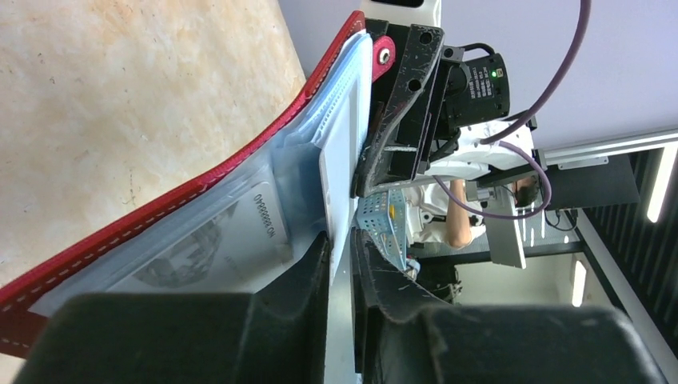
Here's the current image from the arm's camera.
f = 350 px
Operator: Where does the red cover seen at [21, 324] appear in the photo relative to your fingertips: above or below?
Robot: Below
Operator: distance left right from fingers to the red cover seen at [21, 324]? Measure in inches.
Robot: Left: 3.1 in
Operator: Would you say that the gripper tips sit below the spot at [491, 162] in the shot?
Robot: Yes
